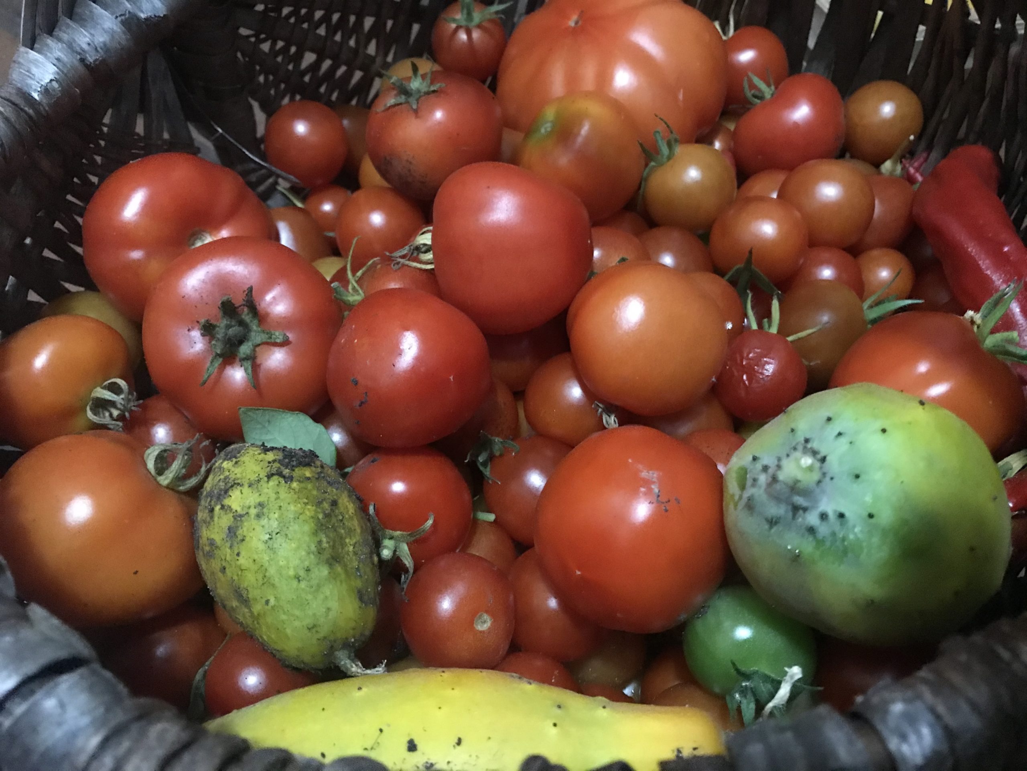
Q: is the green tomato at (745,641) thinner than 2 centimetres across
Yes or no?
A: no
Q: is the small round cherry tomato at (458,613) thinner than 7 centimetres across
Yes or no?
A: yes
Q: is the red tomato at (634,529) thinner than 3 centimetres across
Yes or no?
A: no
